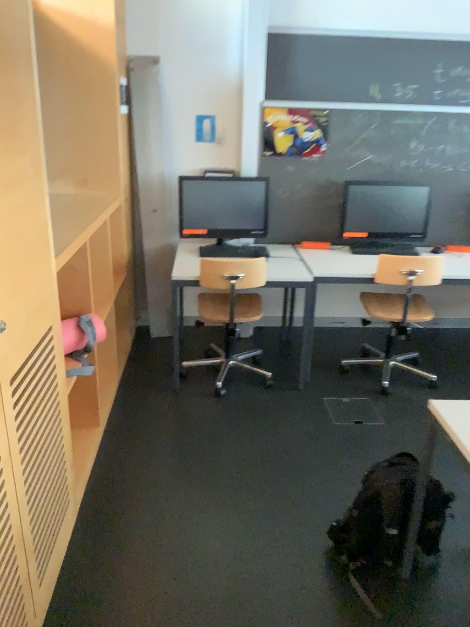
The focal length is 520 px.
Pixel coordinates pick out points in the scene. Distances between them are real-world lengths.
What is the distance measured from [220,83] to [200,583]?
3.04 m

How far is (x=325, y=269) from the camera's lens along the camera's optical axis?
318cm

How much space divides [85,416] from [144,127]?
213 cm

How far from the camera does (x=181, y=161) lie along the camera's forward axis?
3742mm

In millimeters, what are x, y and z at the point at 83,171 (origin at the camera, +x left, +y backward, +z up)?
(932, -3234, 835)

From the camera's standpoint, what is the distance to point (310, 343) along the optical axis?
3.82 m

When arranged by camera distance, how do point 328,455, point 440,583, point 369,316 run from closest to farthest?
point 440,583, point 328,455, point 369,316

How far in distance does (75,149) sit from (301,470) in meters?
2.27

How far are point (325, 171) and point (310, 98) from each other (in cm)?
49

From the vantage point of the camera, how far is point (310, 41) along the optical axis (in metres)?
3.42

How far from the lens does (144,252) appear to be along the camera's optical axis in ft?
12.8

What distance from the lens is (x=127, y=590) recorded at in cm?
182

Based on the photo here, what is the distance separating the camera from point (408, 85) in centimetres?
352

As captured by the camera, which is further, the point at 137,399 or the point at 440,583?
the point at 137,399

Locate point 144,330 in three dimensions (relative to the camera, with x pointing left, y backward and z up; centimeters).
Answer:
(70, -407, -19)

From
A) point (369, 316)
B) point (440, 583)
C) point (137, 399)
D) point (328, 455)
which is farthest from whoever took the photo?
point (369, 316)

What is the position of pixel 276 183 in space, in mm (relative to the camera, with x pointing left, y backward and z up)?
(-293, -3594, 844)

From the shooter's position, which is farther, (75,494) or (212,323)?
(212,323)

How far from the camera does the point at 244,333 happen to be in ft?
13.1

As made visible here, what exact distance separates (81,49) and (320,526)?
2.81 metres

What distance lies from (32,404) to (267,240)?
7.85 ft

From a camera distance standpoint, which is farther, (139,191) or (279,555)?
(139,191)

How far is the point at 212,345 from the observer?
357cm
